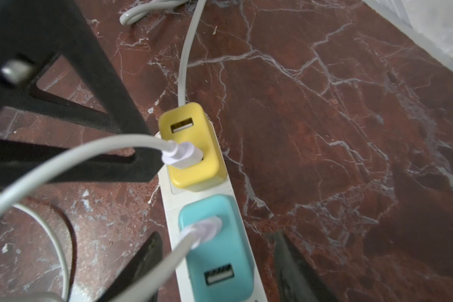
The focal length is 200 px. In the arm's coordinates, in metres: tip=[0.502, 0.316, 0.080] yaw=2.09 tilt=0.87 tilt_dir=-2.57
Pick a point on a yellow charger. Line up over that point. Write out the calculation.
Yellow charger: at (207, 163)
Going straight down, the gripper lands at: (217, 240)
Gap right in the picture ≈ -0.005 m
Gap up in the picture ≈ 0.032 m
Picture right, in the arm's axes = (cos(yaw), sin(yaw)) = (cos(2.09), sin(2.09)) = (-0.496, 0.868)
Picture up, in the arm's axes = (-sin(yaw), cos(yaw)) = (-0.868, -0.496)
Move = gap right * picture right + gap up * picture up = -0.005 * (-0.496, 0.868) + 0.032 * (-0.868, -0.496) = (-0.025, -0.020) m
New position = tip + move = (0.502, 0.316) + (-0.025, -0.020) = (0.477, 0.296) m
Distance to move = sqrt((-0.025)^2 + (-0.020)^2) = 0.032 m
Lined up before the move (within 0.02 m)? 0.032 >= 0.02, so no
